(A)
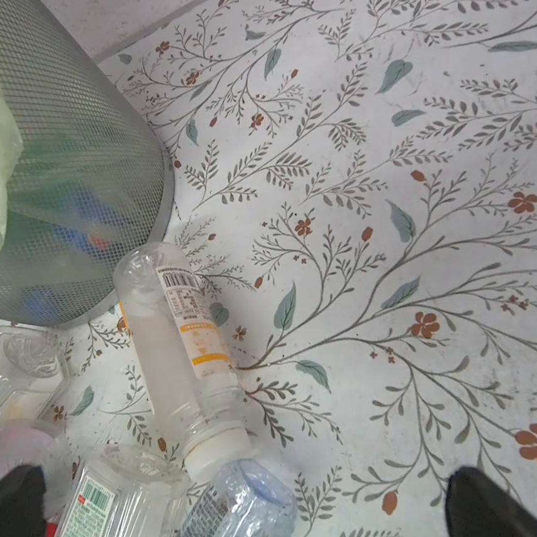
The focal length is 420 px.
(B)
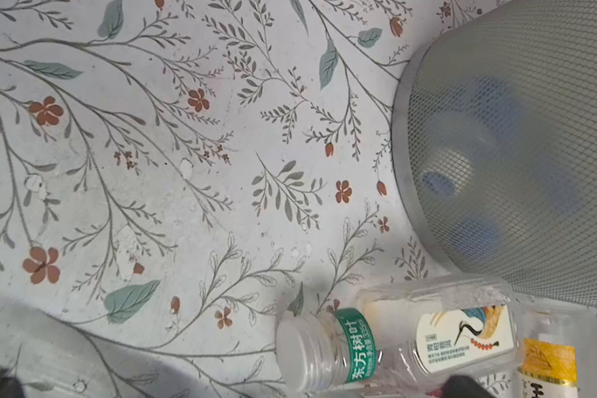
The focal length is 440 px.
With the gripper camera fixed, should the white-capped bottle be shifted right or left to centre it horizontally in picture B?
left
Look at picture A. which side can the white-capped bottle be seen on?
left
